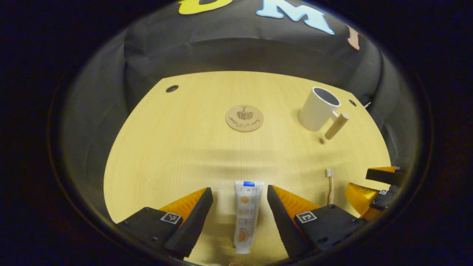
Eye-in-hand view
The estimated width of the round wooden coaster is 3.6 inches.
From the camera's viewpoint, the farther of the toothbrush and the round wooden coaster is the round wooden coaster.
